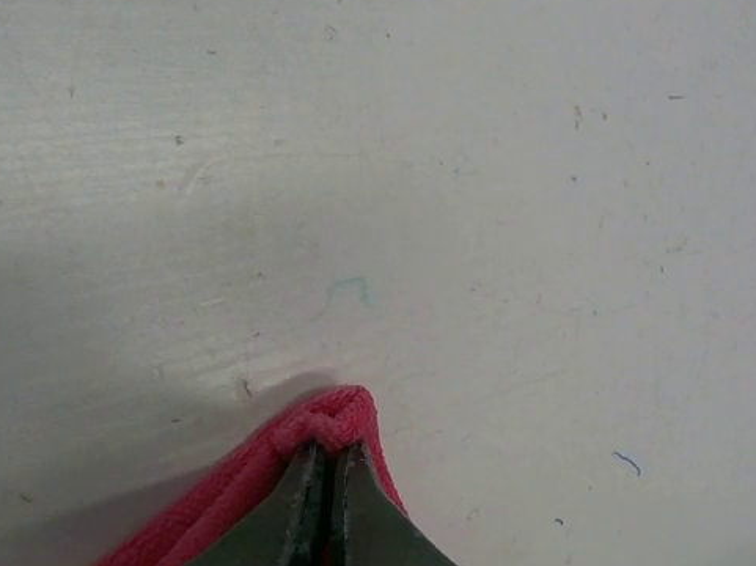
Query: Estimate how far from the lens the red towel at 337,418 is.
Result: Roughly 5.9 inches.
